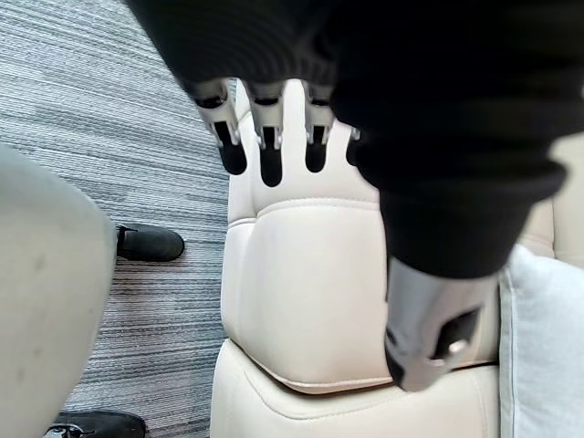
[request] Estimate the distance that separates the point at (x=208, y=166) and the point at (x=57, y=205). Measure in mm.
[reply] ~423 mm
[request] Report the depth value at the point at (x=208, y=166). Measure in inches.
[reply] ~23.6 in
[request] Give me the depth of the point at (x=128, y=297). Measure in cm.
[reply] ~51.2 cm
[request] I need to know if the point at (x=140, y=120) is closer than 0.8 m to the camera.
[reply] yes
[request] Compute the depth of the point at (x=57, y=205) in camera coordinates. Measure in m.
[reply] ~0.195 m
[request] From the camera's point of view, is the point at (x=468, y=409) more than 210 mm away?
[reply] yes
